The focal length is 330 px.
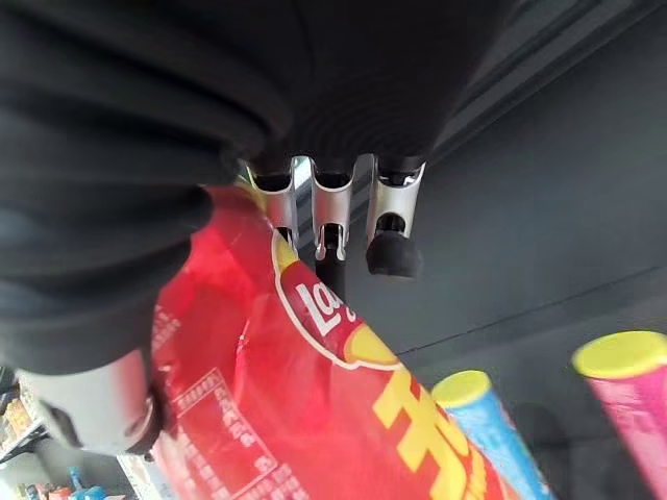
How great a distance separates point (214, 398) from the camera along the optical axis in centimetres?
8.4

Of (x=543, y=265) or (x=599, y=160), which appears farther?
(x=543, y=265)

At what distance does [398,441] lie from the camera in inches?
3.22

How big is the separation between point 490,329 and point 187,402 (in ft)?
1.739

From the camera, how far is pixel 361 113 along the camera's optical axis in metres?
0.071

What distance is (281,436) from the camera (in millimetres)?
80

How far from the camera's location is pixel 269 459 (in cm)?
7.9

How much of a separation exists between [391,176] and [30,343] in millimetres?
109

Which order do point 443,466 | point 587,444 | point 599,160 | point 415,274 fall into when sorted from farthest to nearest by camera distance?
point 587,444 > point 599,160 > point 415,274 > point 443,466

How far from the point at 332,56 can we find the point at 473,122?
1.535ft

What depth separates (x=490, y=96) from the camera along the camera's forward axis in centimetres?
41.1

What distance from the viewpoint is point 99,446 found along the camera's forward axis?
0.249 feet

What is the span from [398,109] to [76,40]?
0.188 ft

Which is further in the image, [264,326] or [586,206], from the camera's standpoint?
[586,206]

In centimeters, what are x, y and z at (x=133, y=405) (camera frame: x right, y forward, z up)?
(-4.2, 7.5, -3.2)

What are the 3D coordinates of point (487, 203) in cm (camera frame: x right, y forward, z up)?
(23.7, 46.3, 8.7)

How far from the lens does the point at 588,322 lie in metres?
0.435

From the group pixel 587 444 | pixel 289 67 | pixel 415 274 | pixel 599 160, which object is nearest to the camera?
pixel 289 67

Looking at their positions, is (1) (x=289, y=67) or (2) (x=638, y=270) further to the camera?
(2) (x=638, y=270)

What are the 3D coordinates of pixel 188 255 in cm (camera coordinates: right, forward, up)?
(-2.9, 7.3, 0.2)

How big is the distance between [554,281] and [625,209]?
0.114 m

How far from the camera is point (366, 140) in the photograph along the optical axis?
0.082 metres

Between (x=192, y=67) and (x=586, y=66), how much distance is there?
0.488 meters
